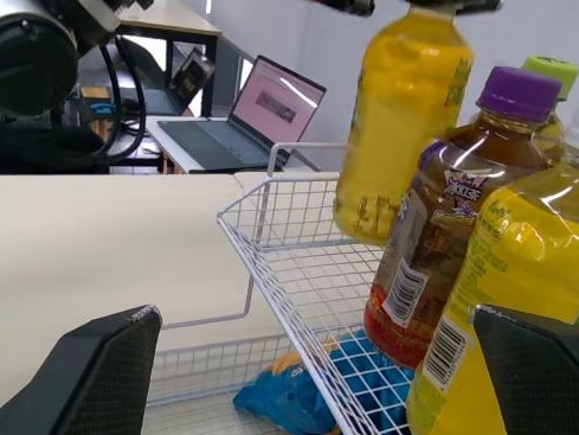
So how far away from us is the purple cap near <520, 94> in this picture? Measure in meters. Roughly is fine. 0.19
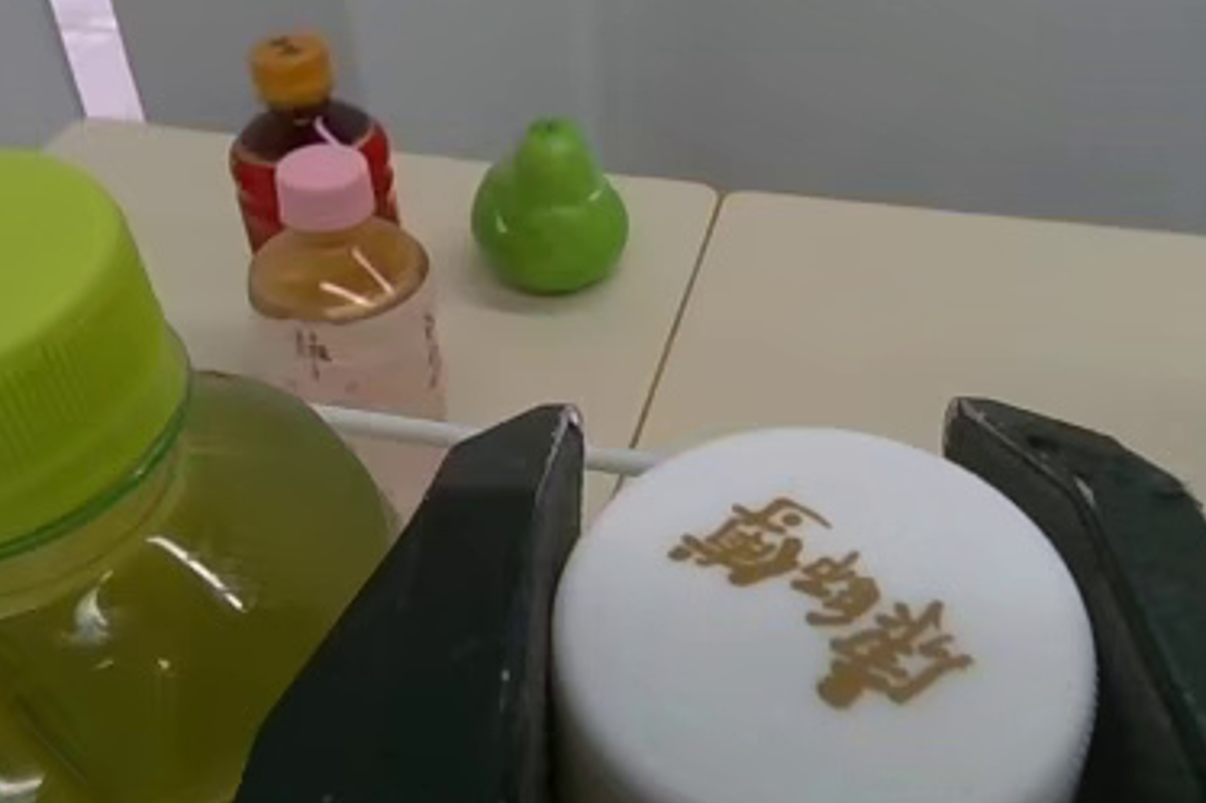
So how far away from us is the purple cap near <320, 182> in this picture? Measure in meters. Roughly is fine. 0.40
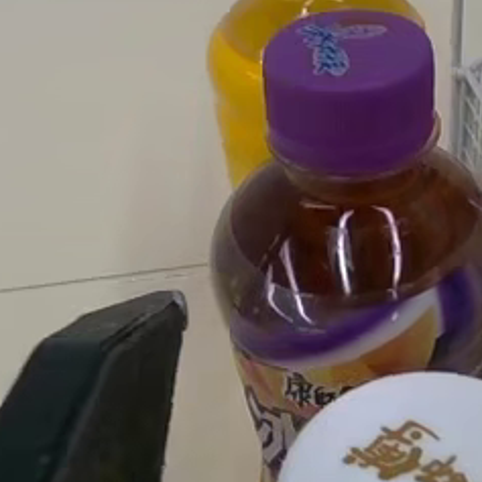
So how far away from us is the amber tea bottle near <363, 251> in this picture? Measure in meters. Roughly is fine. 0.14
